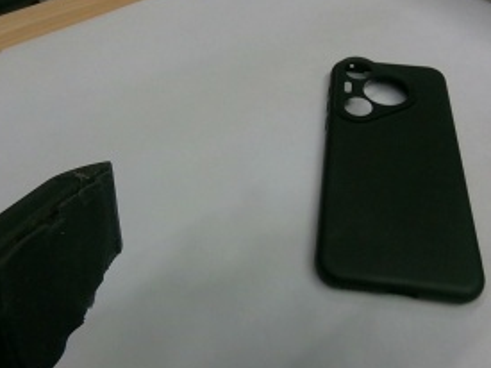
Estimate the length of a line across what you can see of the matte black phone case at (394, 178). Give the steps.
Physical span ≈ 7.6 cm
Edges: (324, 172), (465, 184)
Apparent span = √((465 − 324)² + (184 − 172)²) = 142 px
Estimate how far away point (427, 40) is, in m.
0.306
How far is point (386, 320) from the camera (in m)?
0.174
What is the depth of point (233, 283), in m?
0.185
